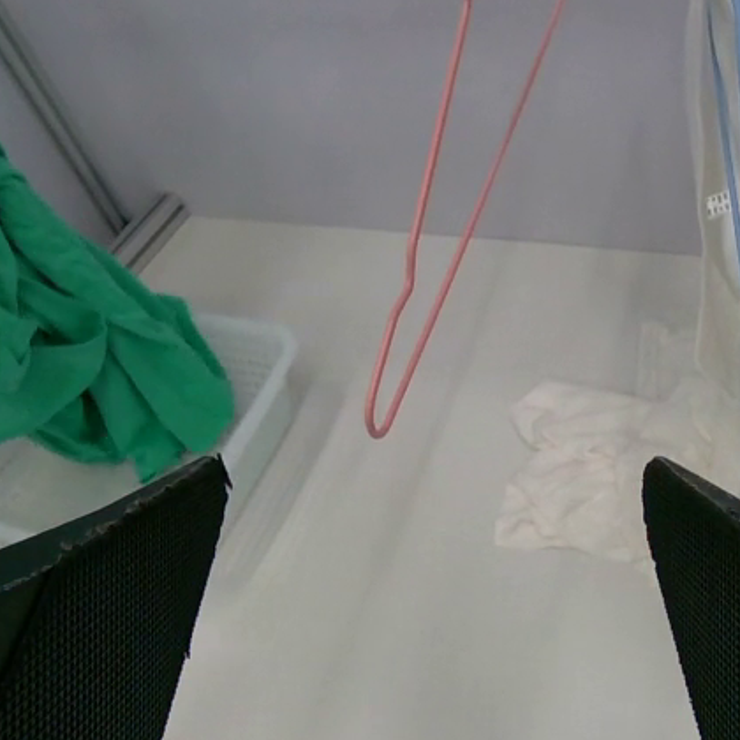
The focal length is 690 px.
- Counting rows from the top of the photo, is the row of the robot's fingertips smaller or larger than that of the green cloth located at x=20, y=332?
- Larger
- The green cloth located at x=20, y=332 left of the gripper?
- Yes
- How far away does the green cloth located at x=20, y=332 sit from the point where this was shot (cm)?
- ~47.7cm
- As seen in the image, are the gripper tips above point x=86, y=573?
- Yes
